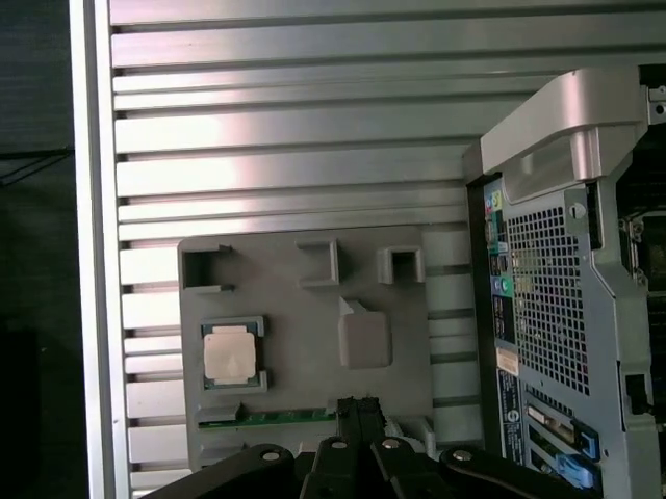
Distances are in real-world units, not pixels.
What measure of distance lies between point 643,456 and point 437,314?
18.6 centimetres

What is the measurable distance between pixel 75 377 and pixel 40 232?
43.7cm

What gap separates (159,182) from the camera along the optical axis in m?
0.37

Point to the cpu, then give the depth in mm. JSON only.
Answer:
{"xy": [229, 353], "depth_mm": 348}

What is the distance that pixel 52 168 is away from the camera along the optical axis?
1.20 metres

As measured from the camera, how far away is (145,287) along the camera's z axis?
37.3 centimetres

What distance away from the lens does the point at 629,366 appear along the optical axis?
0.20m

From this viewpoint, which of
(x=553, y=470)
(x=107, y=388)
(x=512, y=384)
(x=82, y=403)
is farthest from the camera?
(x=82, y=403)

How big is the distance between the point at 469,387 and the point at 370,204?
0.19 meters

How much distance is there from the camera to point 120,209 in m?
0.37

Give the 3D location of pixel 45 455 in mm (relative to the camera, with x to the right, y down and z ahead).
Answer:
(-813, 576, 1162)

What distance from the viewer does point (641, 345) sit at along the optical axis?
0.673 feet

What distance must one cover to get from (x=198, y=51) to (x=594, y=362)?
0.39 m

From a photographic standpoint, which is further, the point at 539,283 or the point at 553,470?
the point at 553,470

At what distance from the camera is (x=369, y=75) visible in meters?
0.38

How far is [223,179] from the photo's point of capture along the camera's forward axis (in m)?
0.37

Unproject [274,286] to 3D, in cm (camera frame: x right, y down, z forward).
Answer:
(-5.0, 2.9, 36.6)
